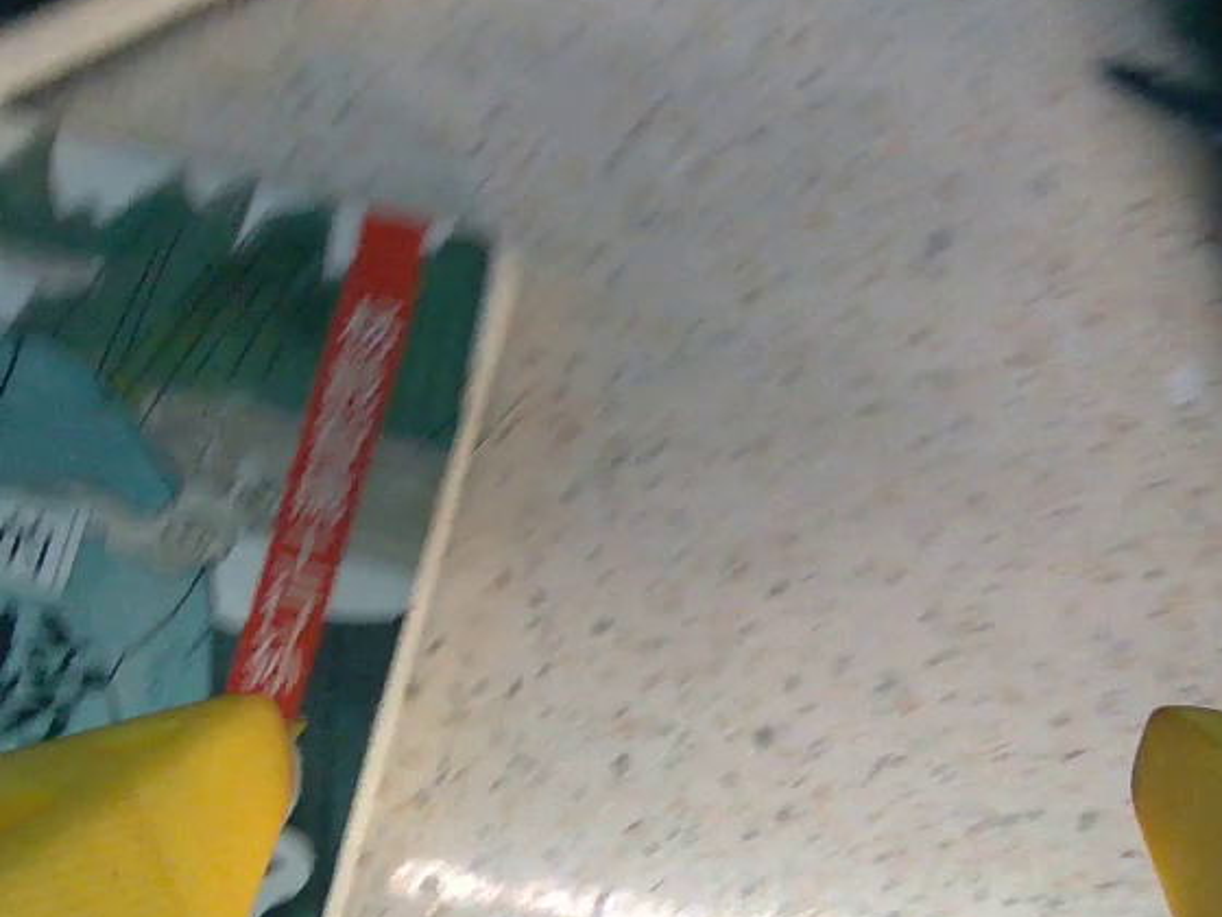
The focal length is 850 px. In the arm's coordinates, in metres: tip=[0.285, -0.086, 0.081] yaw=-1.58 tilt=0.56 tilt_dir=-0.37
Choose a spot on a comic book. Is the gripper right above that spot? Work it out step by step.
Comic book: pixel (249, 363)
Going straight down, the gripper lands at: (633, 635)
Error right in the picture ≈ -0.065 m
Error up in the picture ≈ 0.048 m
Picture right, in the arm's axes = (cos(yaw), sin(yaw)) = (cos(-1.58), sin(-1.58)) = (-0.009, -1.000)
Picture up, in the arm's axes = (-sin(yaw), cos(yaw)) = (1.000, -0.009)
Move = error right × picture right + error up × picture up = -0.065 × (-0.009, -1.000) + 0.048 × (1.000, -0.009) = (0.049, 0.065) m
New position = tip + move = (0.285, -0.086) + (0.049, 0.065) = (0.334, -0.021) m
Distance to move = √(0.049² + 0.065²) = 0.081 m
Lined up (within 0.02 m)? 0.081 ≥ 0.02, so no
